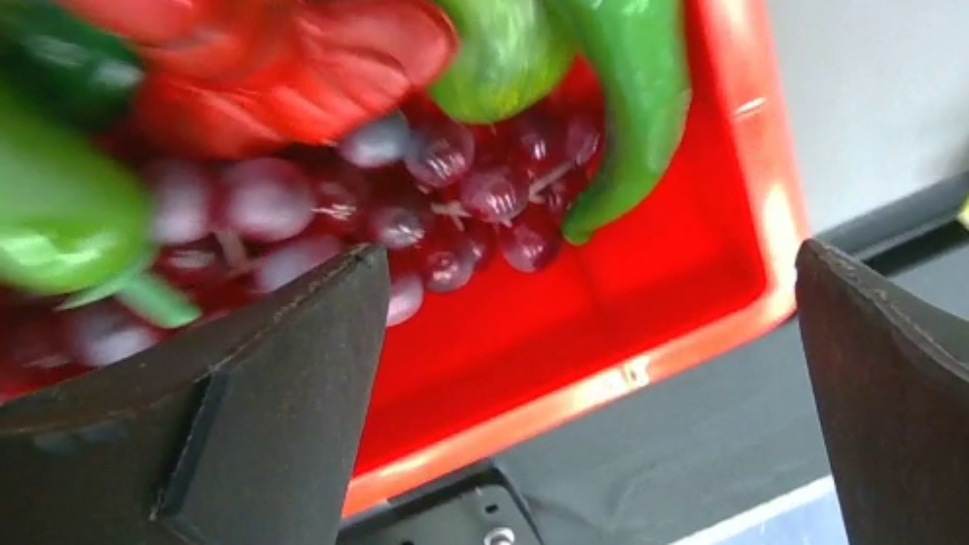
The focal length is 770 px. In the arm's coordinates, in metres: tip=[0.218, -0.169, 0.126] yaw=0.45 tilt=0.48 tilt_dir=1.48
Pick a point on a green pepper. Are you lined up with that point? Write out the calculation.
Green pepper: pixel (47, 217)
Going straight down, the gripper lands at: (525, 121)
Error right in the picture ≈ -0.104 m
Error up in the picture ≈ 0.007 m (measured in the arm's xy plane; from this camera angle, the point appears below the landing spot)
Picture right, in the arm's axes = (cos(yaw), sin(yaw)) = (cos(0.45), sin(0.45)) = (0.900, 0.435)
Picture up, in the arm's axes = (-sin(yaw), cos(yaw)) = (-0.435, 0.900)
Move = error right × picture right + error up × picture up = -0.104 × (0.900, 0.435) + 0.007 × (-0.435, 0.900) = (-0.097, -0.039) m
Target = tip + move = (0.218, -0.169) + (-0.097, -0.039) = (0.121, -0.208) m
Distance to move = √((-0.097)² + (-0.039)²) = 0.105 m
Lined up (within 0.02 m)? 0.105 ≥ 0.02, so no
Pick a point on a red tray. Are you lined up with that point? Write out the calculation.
Red tray: pixel (506, 356)
Going straight down, the gripper lands at: (525, 121)
Error right in the picture ≈ -0.011 m
Error up in the picture ≈ -0.070 m
Picture right, in the arm's axes = (cos(yaw), sin(yaw)) = (cos(0.45), sin(0.45)) = (0.900, 0.435)
Picture up, in the arm's axes = (-sin(yaw), cos(yaw)) = (-0.435, 0.900)
Move = error right × picture right + error up × picture up = -0.011 × (0.900, 0.435) + (-0.070) × (-0.435, 0.900) = (0.021, -0.068) m
Target = tip + move = (0.218, -0.169) + (0.021, -0.068) = (0.239, -0.237) m
Distance to move = √(0.021² + (-0.068)²) = 0.071 m
Lined up (within 0.02 m)? 0.071 ≥ 0.02, so no
